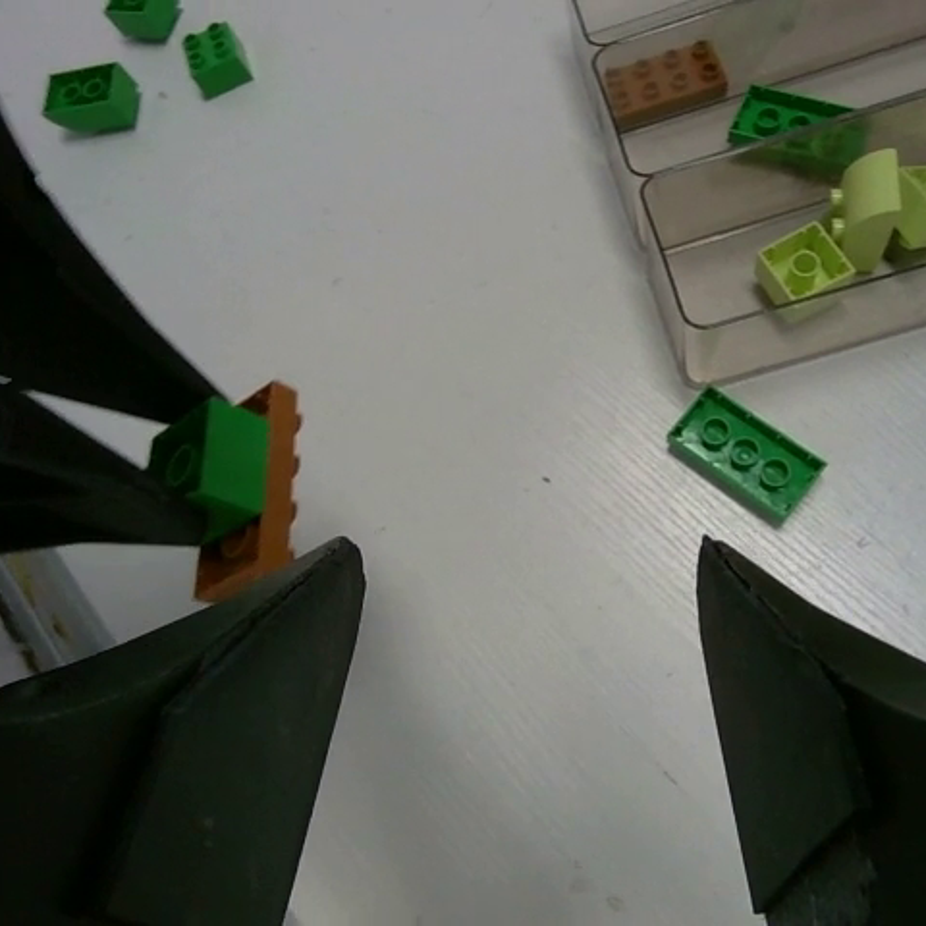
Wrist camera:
**Question:** Which side of the orange-brown lego at (681, 78), right or left in the image, would need padding to protect it from a sideways knock against the green brick at (209, 454)?
A. left
B. right
**Answer:** A.

**Question:** Suppose the picture is reflected across a vertical line. Would the orange-brown lego at (681, 78) then sit to the right or left of the green brick at (209, 454)?
A. left
B. right
**Answer:** A.

**Question:** Suppose a radar at the camera lens pinged once. Would the echo off the green lego at (720, 438) arrive after the echo off the green brick at (209, 454)?
A. yes
B. no
**Answer:** A.

**Question:** With equal real widths, which would appear wider in the image: the green brick at (209, 454) or the green lego at (720, 438)?
A. the green brick
B. the green lego
**Answer:** A.

